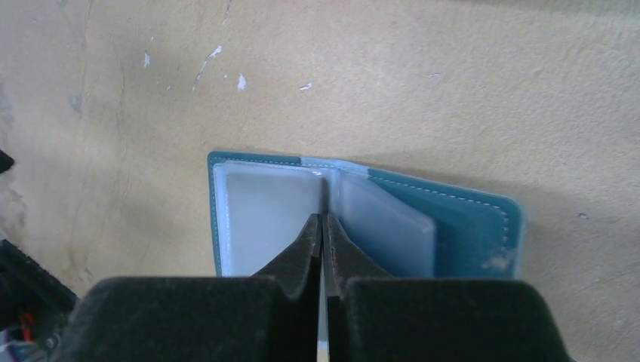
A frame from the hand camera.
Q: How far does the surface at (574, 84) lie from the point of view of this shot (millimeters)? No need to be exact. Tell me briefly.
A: 105 millimeters.
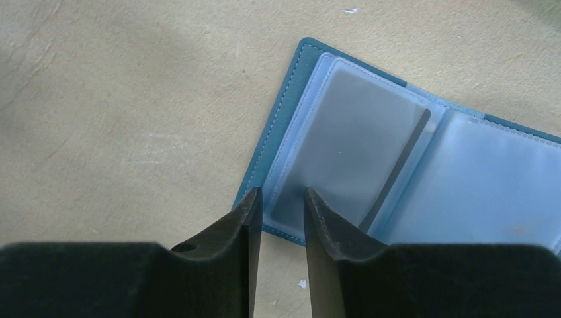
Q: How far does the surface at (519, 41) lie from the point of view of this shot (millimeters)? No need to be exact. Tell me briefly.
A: 143 millimeters.
